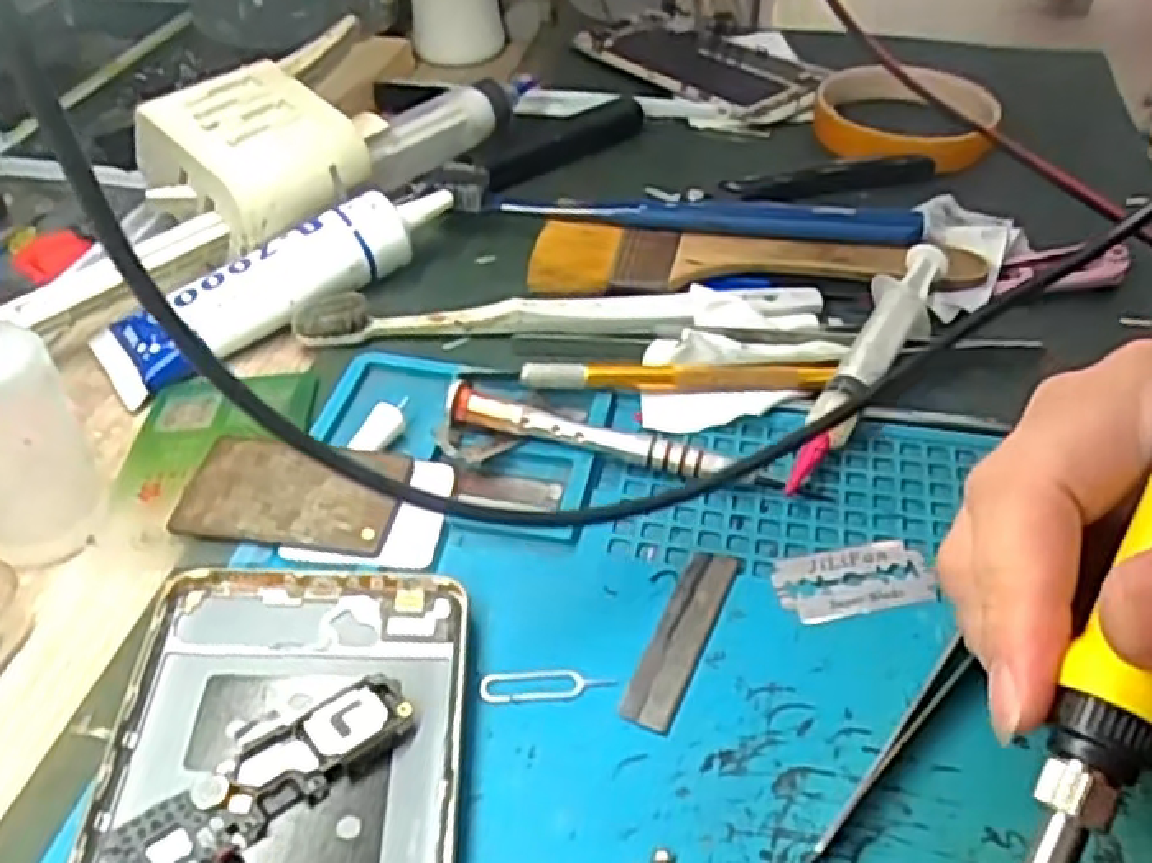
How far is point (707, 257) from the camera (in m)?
0.37
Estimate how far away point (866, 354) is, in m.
0.31
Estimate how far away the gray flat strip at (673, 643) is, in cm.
25.7
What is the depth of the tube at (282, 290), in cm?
35.8
